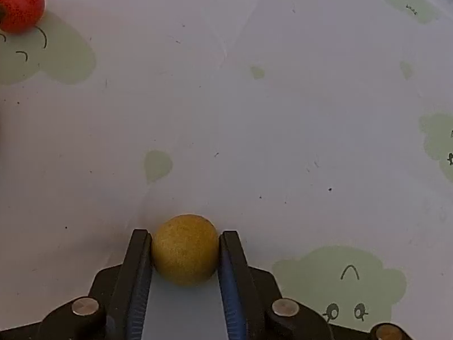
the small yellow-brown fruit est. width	0.9 inches
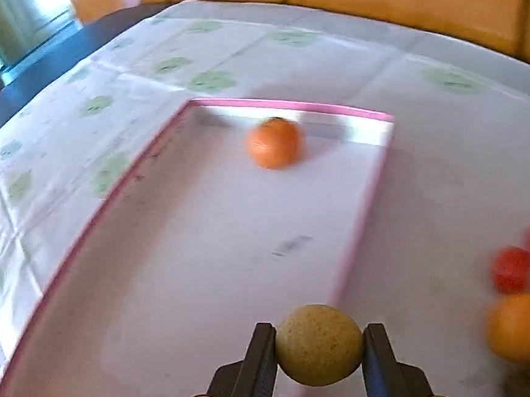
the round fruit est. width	1.1 inches
